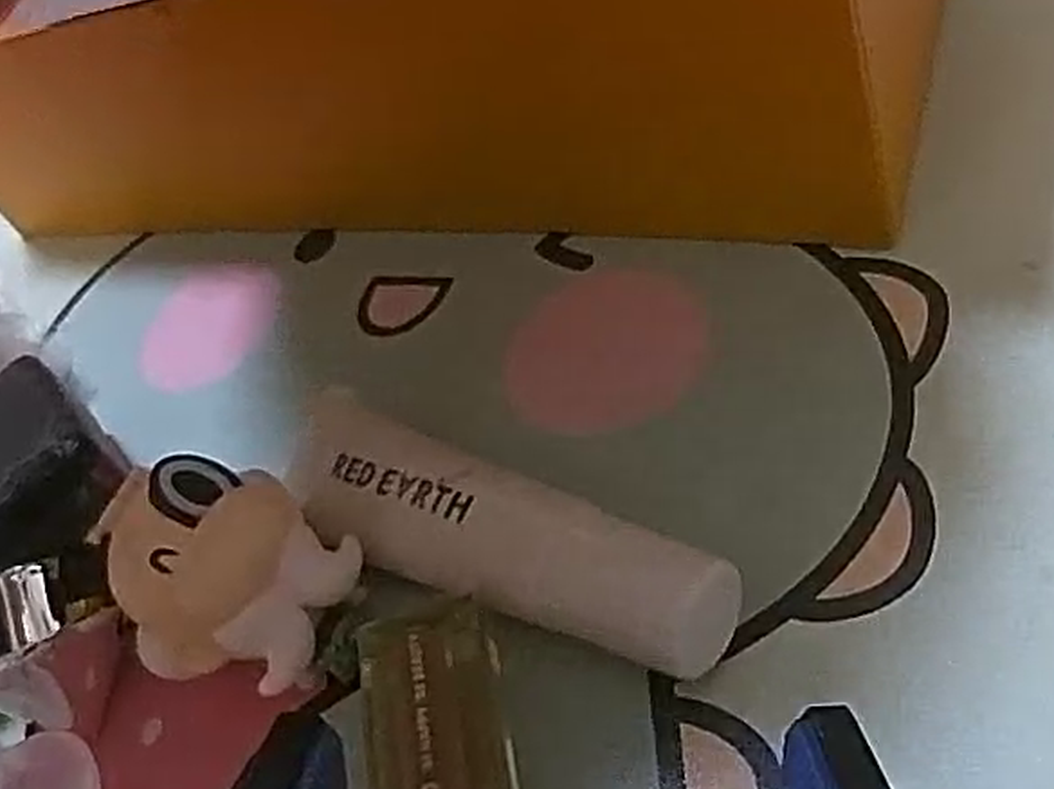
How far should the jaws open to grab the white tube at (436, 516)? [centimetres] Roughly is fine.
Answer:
2 cm
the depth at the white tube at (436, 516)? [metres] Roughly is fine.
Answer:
0.16 m
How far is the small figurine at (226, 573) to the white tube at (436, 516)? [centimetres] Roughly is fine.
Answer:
3 cm
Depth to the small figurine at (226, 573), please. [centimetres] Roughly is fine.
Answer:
15 cm
